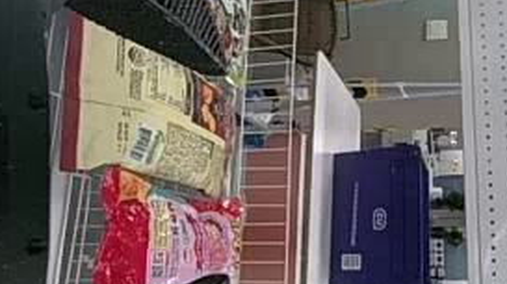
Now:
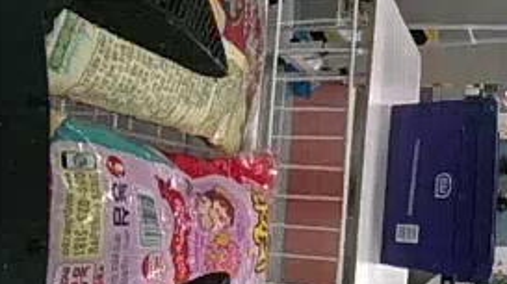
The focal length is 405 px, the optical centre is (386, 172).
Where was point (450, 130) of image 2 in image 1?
[383, 173]
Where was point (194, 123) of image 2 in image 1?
[197, 181]
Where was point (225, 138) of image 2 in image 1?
[213, 189]
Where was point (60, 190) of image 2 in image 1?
[152, 216]
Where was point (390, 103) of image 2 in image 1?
[332, 151]
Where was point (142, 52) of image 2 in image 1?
[179, 149]
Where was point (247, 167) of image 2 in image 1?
[226, 207]
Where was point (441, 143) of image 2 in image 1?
[376, 184]
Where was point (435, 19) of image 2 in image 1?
[374, 76]
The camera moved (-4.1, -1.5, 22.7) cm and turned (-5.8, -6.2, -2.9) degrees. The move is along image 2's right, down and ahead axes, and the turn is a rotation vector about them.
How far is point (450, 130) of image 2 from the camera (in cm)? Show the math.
In image 1: (383, 173)
Lens distortion: small
With the camera's turn undone = (383, 173) rotated by (5.8, 6.2, 2.9) degrees = (428, 133)
Parallax in x = 428 - 450 = -22 px
Pixels from centre = 428 - 386 = 42 px
Depth = (focal length × move right - pixels from centre × move ahead) / parallax = (405 × (-4.1) - 42 × 22.7) / (-22) = (-1660.5 - 953.4) / (-22) = -2613.9 / (-22) = 118.8 cm
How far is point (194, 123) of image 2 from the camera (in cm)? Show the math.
In image 1: (197, 181)
Lens distortion: small
With the camera's turn undone = (197, 181) rotated by (5.8, 6.2, 2.9) degrees = (248, 132)
Parallax in x = 248 - 194 = 54 px
Pixels from centre = 248 - 386 = -138 px
Depth = (focal length × move right - pixels from centre × move ahead) / parallax = (405 × (-4.1) - (-138) × 22.7) / 54 = (-1660.5 - (-3132.6)) / 54 = 1472.1 / 54 = 27.3 cm
